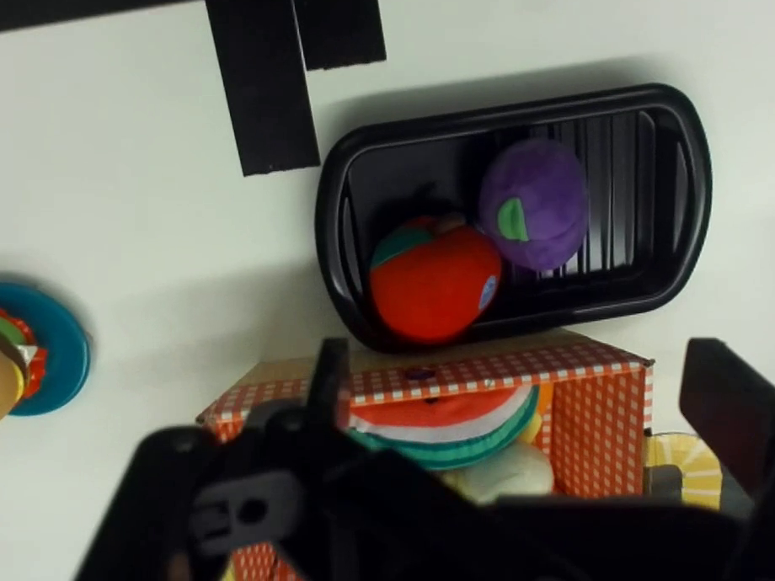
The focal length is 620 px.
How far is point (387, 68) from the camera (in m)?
0.387
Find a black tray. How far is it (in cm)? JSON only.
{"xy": [403, 167], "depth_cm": 40.6}
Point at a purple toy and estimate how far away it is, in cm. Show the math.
Position in the image: (535, 196)
Edge pixels: (534, 139), (534, 269)
Apparent size = 269 - 139 = 130 px
True size: about 7.8 cm
Depth = focal length * true size / apparent size = 620 * 7.8 / 130 = 37.2 cm
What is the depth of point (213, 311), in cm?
43.6
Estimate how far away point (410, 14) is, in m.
0.378
